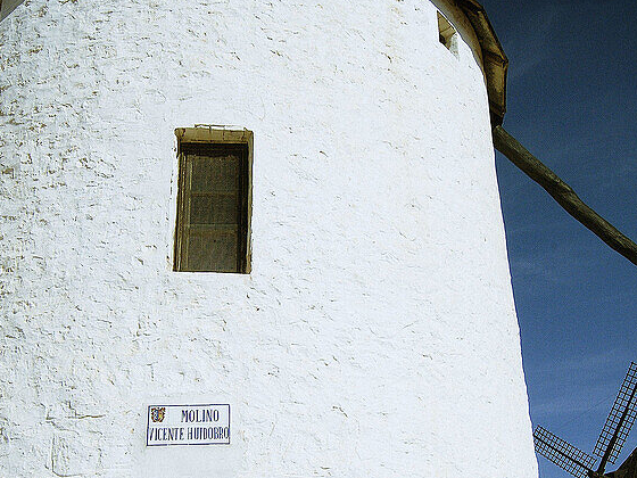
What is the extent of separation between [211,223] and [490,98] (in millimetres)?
4579

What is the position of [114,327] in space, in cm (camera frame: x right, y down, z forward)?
(-138, 60, 493)

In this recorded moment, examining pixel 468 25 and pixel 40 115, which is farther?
pixel 468 25

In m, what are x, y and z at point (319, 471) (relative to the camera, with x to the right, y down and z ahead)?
(0.00, 1.48, 4.63)

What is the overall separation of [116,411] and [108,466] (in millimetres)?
348

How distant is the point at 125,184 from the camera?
5.44 metres

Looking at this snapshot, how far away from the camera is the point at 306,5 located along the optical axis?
645 centimetres

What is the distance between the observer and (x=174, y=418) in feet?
15.3

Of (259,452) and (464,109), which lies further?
(464,109)

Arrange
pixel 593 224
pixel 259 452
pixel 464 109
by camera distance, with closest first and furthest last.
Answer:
1. pixel 259 452
2. pixel 464 109
3. pixel 593 224

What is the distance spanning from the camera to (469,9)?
25.8 feet

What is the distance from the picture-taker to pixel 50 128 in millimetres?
5765

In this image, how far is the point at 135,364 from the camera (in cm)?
481

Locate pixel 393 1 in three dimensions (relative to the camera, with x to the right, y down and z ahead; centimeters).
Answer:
(67, -215, 694)

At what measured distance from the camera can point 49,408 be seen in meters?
4.68

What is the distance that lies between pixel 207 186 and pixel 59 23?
2032 millimetres

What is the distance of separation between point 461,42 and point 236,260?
3666 mm

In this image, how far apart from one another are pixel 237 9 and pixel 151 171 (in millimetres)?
1677

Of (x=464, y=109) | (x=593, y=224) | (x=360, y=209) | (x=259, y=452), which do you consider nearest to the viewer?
(x=259, y=452)

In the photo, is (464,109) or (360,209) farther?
(464,109)

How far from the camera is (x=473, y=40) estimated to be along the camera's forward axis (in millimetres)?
8073

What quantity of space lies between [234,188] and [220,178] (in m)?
0.14

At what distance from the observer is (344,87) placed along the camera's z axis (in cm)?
614
